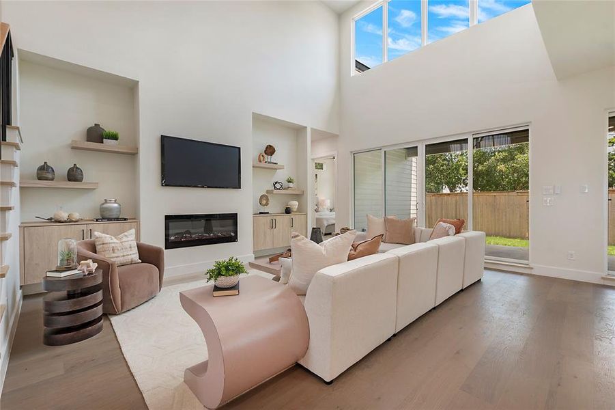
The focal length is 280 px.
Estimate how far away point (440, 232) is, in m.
3.471
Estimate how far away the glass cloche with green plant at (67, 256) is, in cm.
241.8
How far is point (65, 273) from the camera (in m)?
2.277
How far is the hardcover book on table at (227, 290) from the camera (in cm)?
169.3
